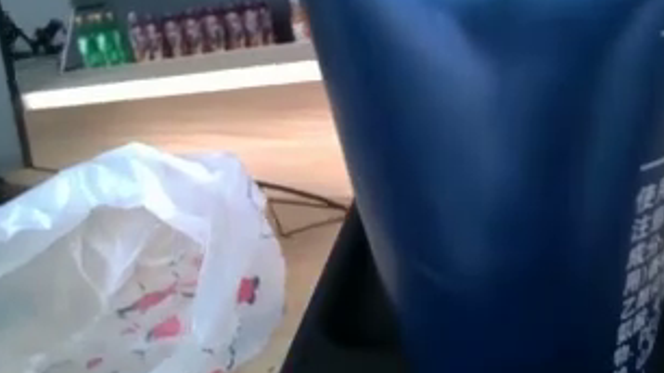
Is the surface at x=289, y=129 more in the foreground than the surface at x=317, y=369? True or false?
false
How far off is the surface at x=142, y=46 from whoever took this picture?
2319 mm
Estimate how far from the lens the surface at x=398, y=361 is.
79 mm
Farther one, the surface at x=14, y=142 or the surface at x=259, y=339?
the surface at x=14, y=142
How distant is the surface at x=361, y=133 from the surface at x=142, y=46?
2375 mm
